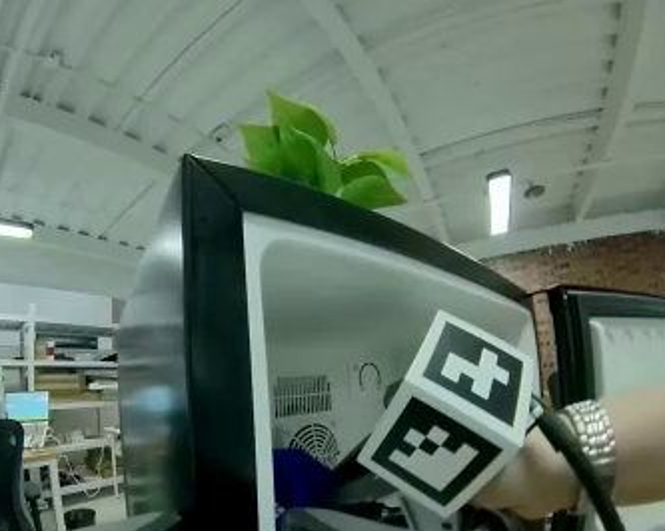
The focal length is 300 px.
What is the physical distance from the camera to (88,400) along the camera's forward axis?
2077 millimetres

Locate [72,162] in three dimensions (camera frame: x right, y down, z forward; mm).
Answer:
(-1938, -991, 1890)

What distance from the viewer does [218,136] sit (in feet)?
7.25

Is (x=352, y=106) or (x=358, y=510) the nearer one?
(x=358, y=510)

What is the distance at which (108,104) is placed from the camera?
64.07 inches

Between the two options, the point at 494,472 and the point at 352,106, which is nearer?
the point at 494,472

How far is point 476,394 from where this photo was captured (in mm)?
145

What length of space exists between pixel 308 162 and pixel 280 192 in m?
0.21

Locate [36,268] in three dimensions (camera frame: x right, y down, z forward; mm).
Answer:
(-3229, -215, 2409)

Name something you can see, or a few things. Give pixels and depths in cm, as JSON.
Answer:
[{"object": "blue cloth", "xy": [300, 482], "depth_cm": 22.6}]

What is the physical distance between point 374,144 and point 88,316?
364.2 cm

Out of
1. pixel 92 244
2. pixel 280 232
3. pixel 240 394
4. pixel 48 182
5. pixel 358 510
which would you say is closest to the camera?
pixel 240 394

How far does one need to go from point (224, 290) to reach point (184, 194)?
0.04m

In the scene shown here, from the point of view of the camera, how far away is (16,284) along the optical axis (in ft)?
7.66

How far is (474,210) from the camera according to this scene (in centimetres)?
365.2

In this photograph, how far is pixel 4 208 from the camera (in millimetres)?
1907

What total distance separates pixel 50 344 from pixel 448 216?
455.5 cm

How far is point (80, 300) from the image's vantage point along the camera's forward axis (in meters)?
2.90
